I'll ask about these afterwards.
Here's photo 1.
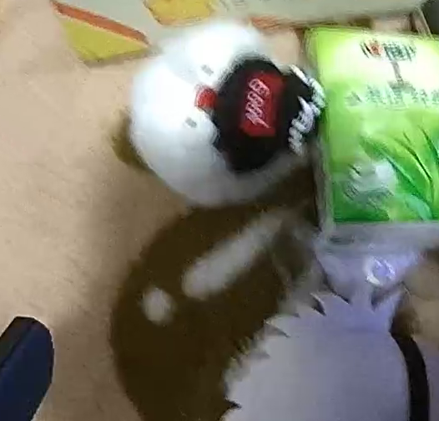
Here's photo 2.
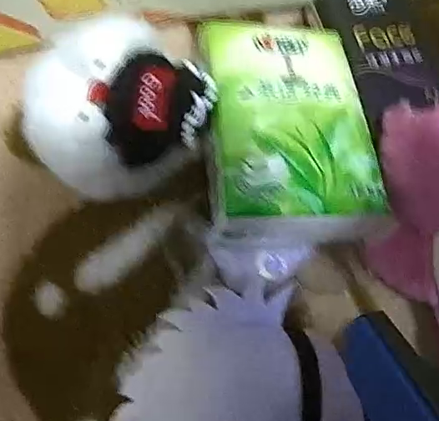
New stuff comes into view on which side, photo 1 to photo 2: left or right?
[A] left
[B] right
[B] right
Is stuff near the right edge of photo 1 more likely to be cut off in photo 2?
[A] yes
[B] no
[B] no
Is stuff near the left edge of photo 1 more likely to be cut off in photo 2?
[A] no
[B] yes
[B] yes
